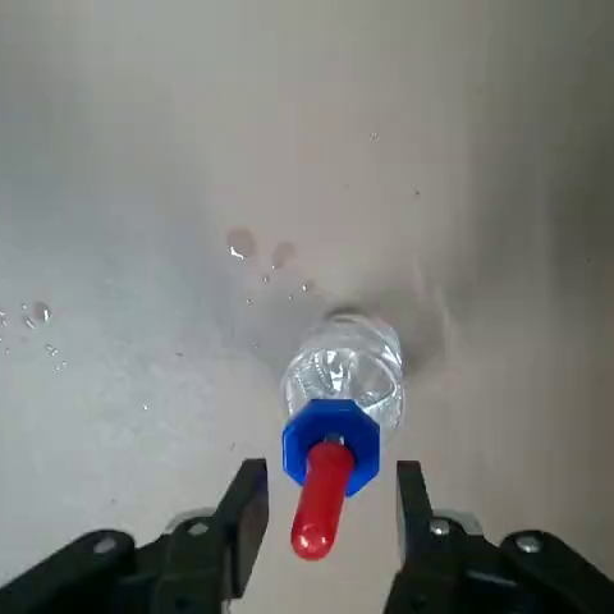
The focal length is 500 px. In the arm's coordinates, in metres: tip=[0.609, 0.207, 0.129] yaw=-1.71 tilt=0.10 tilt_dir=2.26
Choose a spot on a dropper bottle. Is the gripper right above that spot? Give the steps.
Dropper bottle: at (340, 398)
Where the gripper would land: (334, 482)
Gap right in the image ≈ -0.001 m
Gap up in the image ≈ 0.014 m
Image right, in the arm's axes = (cos(yaw), sin(yaw)) = (cos(-1.71), sin(-1.71)) = (-0.139, -0.990)
Image up, in the arm's axes = (-sin(yaw), cos(yaw)) = (0.990, -0.139)
Move = gap right × image right + gap up × image up = -0.001 × (-0.139, -0.990) + 0.014 × (0.990, -0.139) = (0.014, -0.001) m
Goal = tip + move = (0.609, 0.207) + (0.014, -0.001) = (0.623, 0.206) m
Distance to move = √(0.014² + (-0.001)²) = 0.014 m
Lined up (within 0.02 m)? 0.014 < 0.02, so yes
